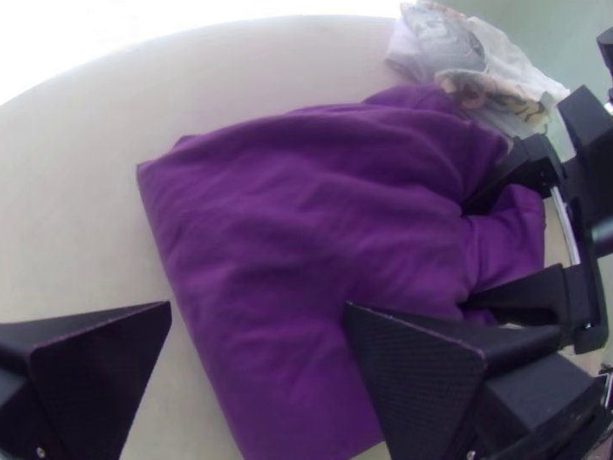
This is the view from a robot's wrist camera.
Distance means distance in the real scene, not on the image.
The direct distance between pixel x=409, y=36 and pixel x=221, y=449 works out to 42.5 cm.
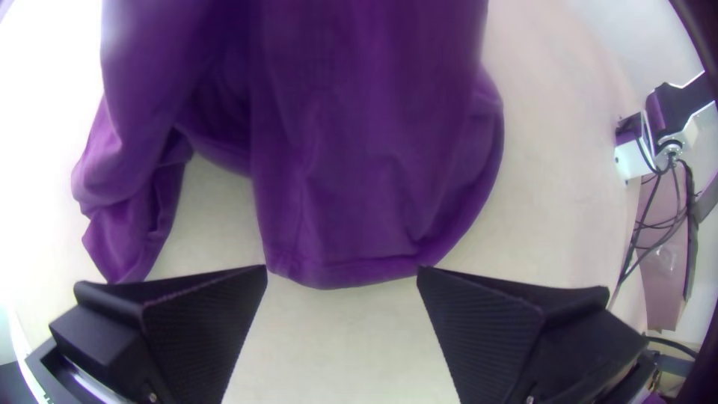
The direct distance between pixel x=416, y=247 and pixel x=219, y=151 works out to 14.5 cm.
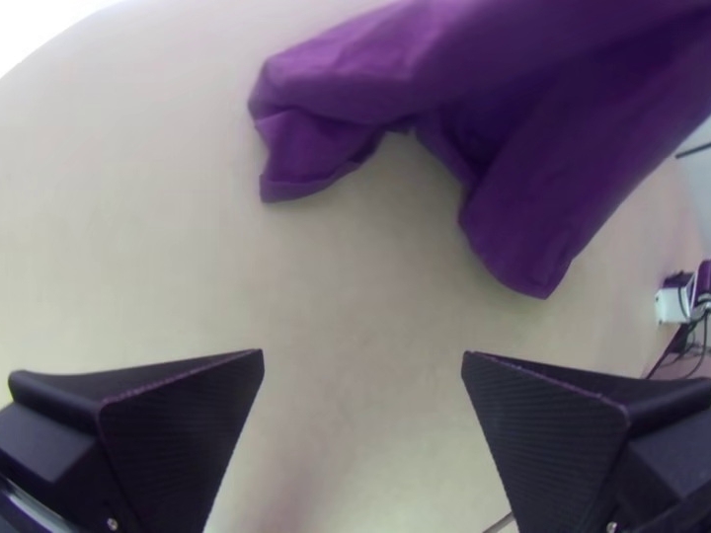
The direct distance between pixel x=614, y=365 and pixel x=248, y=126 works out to 50.8 cm.
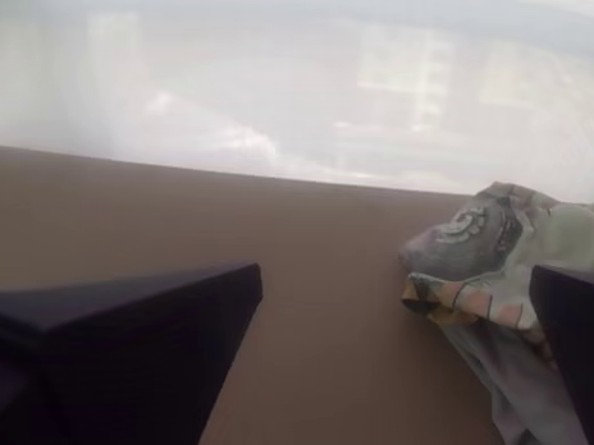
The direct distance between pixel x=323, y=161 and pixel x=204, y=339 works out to 72.6 cm.
